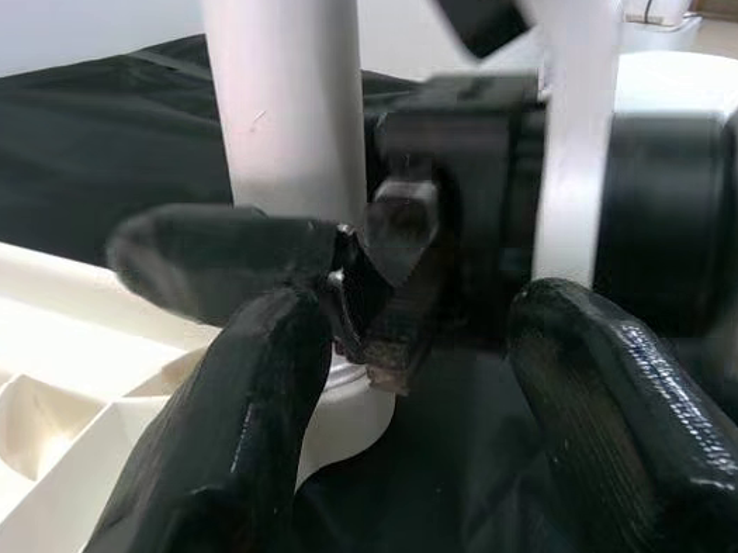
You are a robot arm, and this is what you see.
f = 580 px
Does the camera see point <395, 432> from a shorter distance than the leg at pixel <281, 75>? Return a boolean. Answer: false
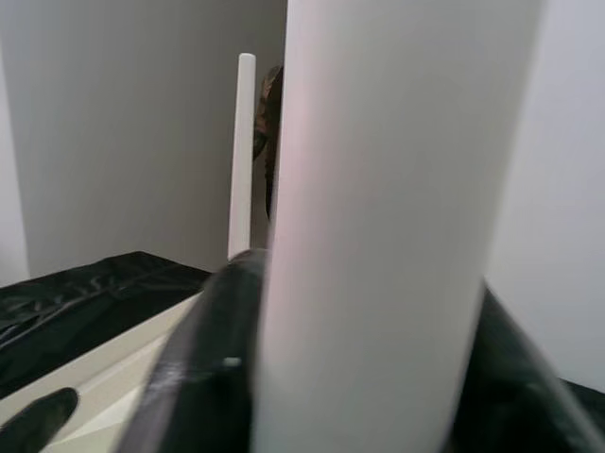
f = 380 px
Does the camera see point <28, 154> from a shorter distance than point <281, 336>? Return a boolean. Answer: false
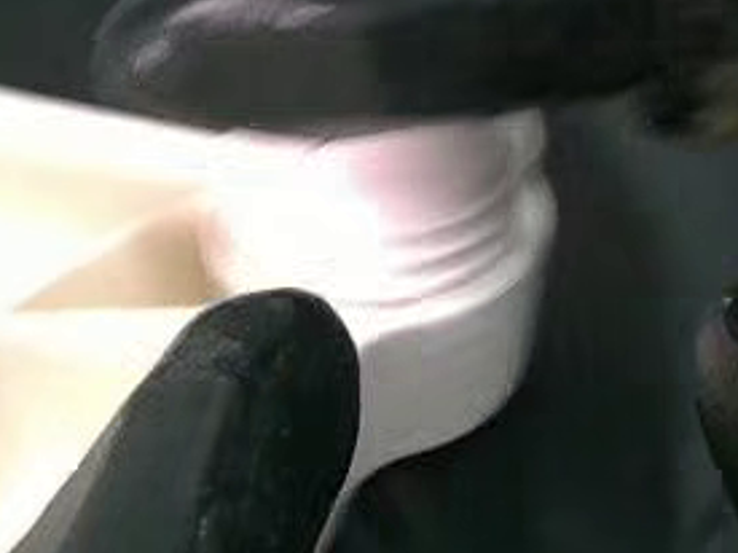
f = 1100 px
Does the camera see the corner socket at pixel <425, 283> from a shorter distance than point <191, 516>? Return a boolean. Answer: false
